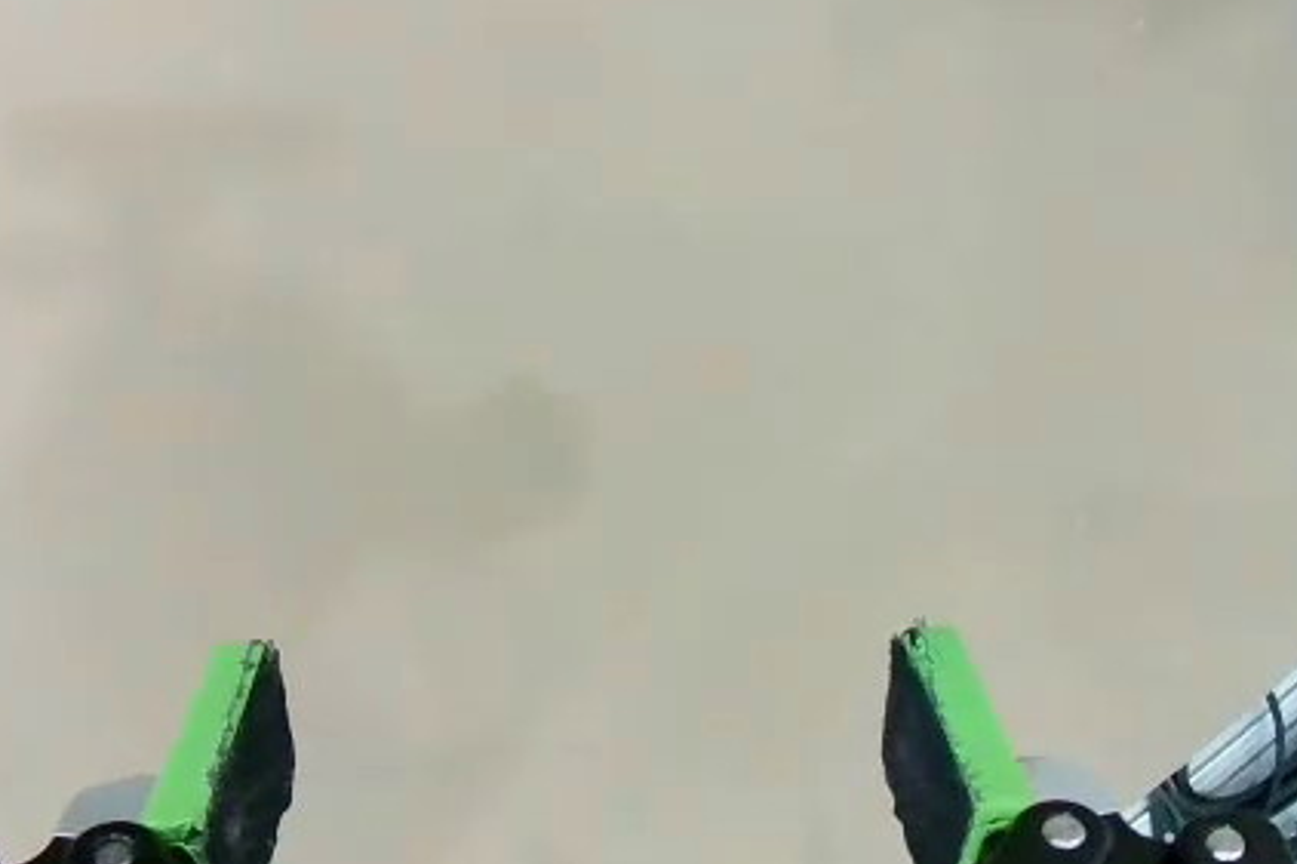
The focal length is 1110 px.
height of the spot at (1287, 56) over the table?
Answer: 0.0 centimetres.
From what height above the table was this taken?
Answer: 30.7 centimetres.
